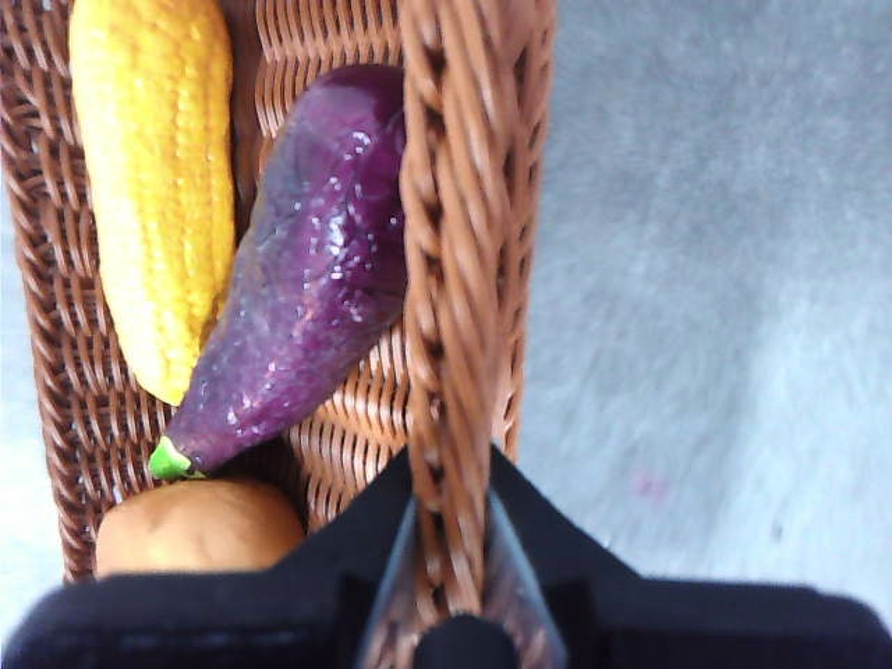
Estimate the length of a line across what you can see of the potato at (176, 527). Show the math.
Physical size ≈ 6.4 cm
Endpoints: (97, 531), (299, 522)
Size in pixels = √((299 - 97)² + (531 - 522)²) = 202 px
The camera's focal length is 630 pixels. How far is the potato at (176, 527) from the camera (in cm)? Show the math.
Depth = focal length · physical size / size in pixels = 630 · 6.4 / 202 = 20.0 cm
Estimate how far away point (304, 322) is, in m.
0.14
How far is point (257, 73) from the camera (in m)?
0.20
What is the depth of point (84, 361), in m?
0.22
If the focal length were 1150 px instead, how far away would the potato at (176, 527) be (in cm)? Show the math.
Depth = focal length · physical size / size in pixels = 1150 · 6.4 / 202 = 36.4 cm
